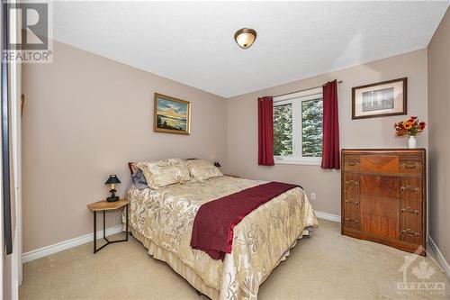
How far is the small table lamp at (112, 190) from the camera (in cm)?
248.4
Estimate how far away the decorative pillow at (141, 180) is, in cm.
264.0
